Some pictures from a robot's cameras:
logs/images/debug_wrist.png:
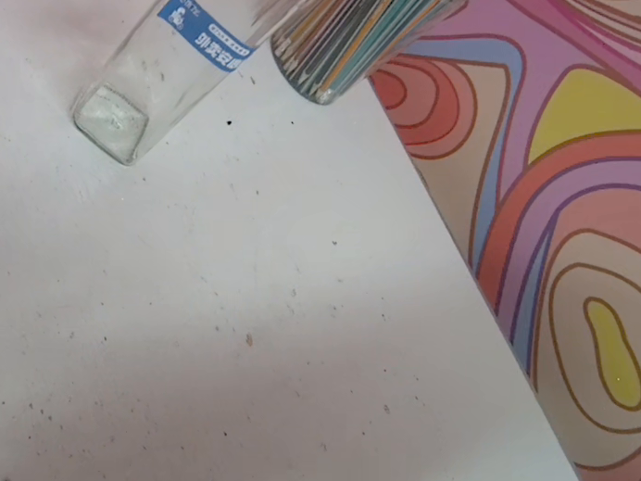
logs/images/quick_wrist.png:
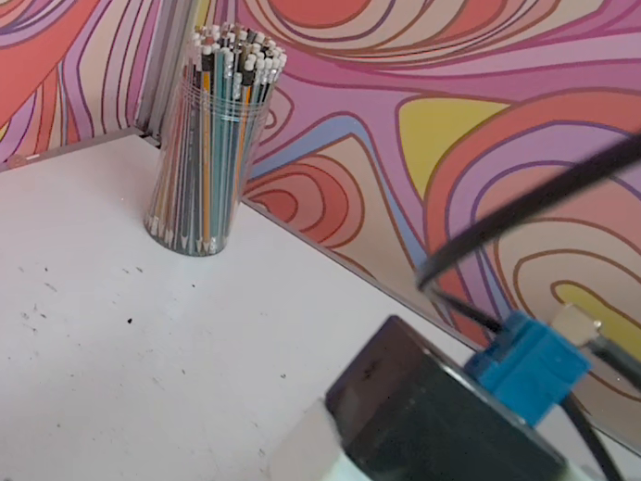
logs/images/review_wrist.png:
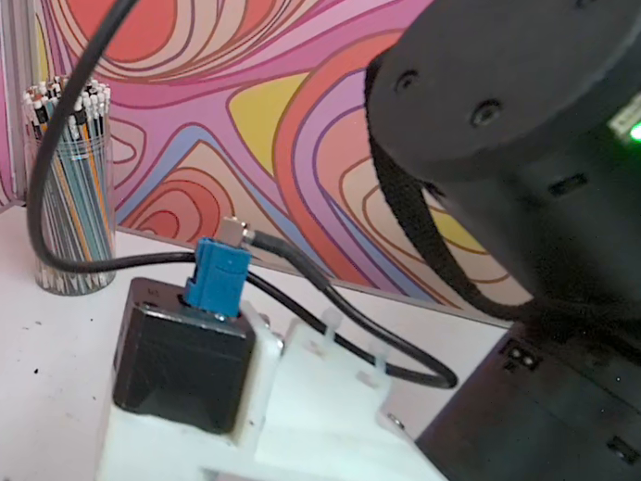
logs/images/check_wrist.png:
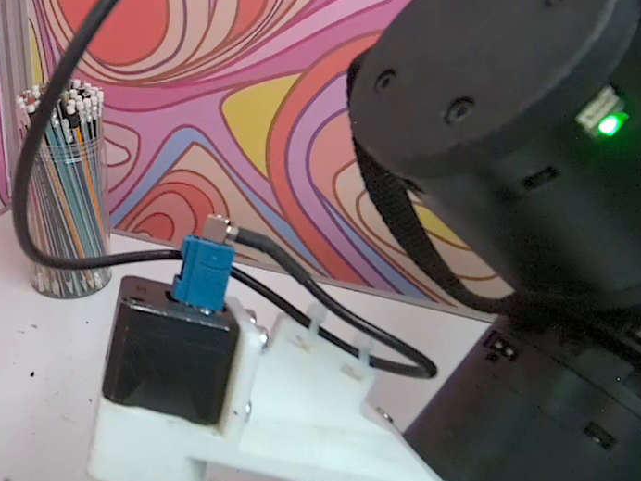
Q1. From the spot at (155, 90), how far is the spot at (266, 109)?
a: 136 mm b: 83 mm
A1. a

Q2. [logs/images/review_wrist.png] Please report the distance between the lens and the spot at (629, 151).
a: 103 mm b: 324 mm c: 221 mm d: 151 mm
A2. d

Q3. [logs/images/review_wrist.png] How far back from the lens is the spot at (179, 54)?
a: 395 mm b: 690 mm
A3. b

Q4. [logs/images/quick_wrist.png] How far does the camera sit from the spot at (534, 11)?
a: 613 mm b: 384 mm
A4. a

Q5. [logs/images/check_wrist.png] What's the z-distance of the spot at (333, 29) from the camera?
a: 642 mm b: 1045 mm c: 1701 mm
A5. a

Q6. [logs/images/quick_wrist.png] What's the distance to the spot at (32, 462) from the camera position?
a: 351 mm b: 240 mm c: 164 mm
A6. a

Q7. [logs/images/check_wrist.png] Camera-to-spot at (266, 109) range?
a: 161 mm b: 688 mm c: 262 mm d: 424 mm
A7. b

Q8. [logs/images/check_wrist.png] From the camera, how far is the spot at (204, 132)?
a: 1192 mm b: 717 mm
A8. b

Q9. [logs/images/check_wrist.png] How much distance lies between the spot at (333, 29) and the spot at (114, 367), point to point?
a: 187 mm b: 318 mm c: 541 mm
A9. c

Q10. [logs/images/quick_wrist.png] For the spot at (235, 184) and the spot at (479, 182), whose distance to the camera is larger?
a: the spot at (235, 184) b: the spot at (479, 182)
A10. b

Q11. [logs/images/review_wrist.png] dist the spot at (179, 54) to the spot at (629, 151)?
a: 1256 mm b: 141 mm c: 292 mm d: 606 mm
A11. d

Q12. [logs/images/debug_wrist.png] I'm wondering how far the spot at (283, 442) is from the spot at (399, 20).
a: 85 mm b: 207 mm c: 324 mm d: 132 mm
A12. c

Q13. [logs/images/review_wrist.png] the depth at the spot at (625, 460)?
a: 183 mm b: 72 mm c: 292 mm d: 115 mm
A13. a

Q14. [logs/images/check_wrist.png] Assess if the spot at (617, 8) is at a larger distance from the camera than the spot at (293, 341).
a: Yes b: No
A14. b

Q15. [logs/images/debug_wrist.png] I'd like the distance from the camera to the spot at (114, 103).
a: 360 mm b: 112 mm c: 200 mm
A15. a

